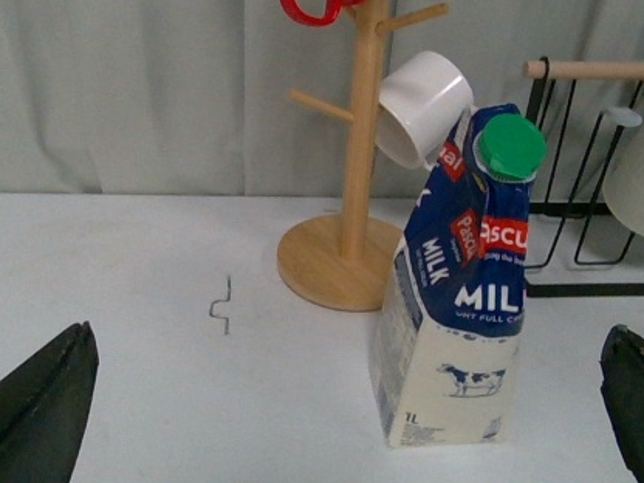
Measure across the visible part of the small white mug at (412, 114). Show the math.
Real size ~ 8.6 cm
Opposite edges: (387, 155), (448, 60)
Size in the image = sqrt((448 - 387)**2 + (155 - 60)**2) = 113 px
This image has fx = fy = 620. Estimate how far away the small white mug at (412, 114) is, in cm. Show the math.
Distance from the camera = focal length * real size / size in the image = 620 * 8.6 / 113 = 47.2 cm
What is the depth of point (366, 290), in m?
0.485
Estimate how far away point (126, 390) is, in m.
0.413
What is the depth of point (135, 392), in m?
0.413
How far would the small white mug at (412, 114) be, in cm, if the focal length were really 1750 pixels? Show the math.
Distance from the camera = focal length * real size / size in the image = 1750 * 8.6 / 113 = 133.2 cm
